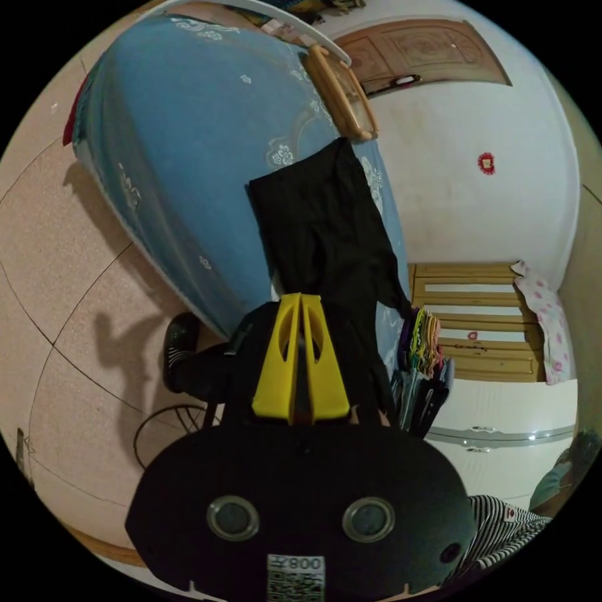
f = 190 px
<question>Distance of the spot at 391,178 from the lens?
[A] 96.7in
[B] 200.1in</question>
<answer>[A] 96.7in</answer>
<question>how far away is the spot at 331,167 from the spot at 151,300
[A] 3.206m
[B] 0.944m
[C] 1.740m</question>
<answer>[B] 0.944m</answer>
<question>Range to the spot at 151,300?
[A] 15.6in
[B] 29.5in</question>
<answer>[B] 29.5in</answer>
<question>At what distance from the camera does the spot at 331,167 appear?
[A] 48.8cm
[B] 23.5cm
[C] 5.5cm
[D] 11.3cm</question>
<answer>[A] 48.8cm</answer>
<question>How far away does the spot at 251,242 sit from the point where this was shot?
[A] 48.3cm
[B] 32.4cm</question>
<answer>[B] 32.4cm</answer>
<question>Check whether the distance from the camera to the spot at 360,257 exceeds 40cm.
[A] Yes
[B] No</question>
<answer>[A] Yes</answer>
